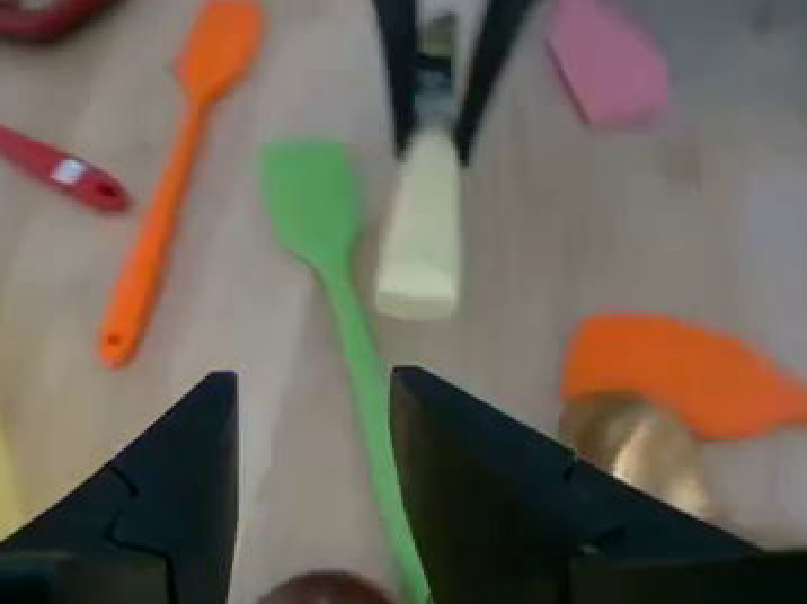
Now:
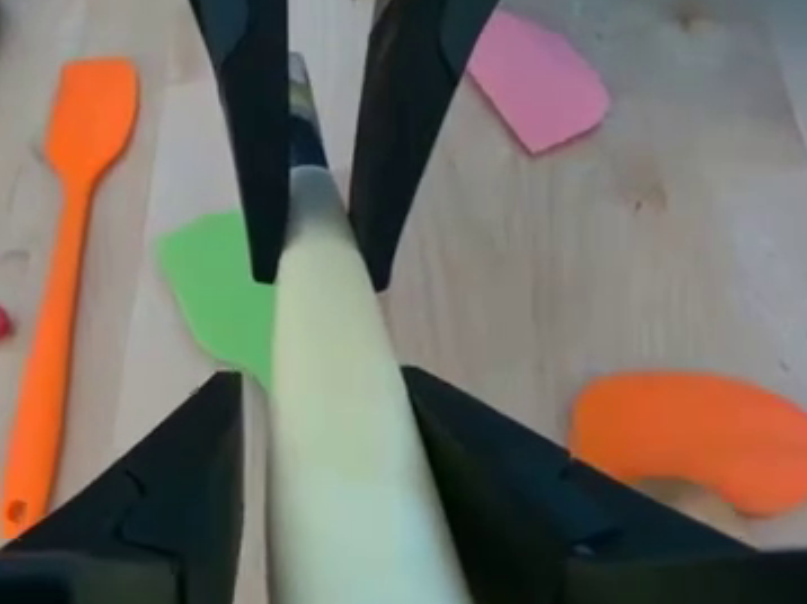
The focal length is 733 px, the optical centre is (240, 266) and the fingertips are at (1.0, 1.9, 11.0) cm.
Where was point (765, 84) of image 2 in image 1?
out of view
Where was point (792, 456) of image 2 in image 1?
[751, 396]
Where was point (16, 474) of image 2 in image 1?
[116, 314]
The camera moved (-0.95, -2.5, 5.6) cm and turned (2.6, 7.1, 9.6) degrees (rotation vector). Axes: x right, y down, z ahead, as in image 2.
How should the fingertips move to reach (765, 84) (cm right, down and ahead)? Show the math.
In image 1: out of view, so can't triangulate
Estimated depth ≈ 25.9 cm
Right of the camera ≈ 18.8 cm
Down from the camera ≈ -6.5 cm
From the fingertips = (right, down, depth) - fingertips = (18.8, -6.5, 25.9) - (1.0, 1.9, 11.0) = (17.8, -8.4, 14.9) cm
Between the fingers? no
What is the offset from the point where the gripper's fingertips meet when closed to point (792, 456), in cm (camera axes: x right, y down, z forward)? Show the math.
In image 1: (751, 396)
Lens distortion: small
Corrected for the turn = (751, 396) rotated by (-2.6, -7.1, -9.6) degrees = (645, 345)
Shift in x = 645 - 792 = -147 px
Pixels from centre = 645 - 240 = 405 px
Depth = (focal length × move right - pixels from centre × move ahead) / shift = (733 × (-0.95) - 405 × 5.6) / (-147) = (-696.35 - 2268) / (-147) = -2964.35 / (-147) = 20.2 cm
Right of the camera ≈ 15.4 cm
Down from the camera ≈ 5.3 cm
From the fingertips = (right, down, depth) - fingertips = (15.4, 5.3, 20.2) - (1.0, 1.9, 11.0) = (14.4, 3.4, 9.2) cm
Between the fingers? no
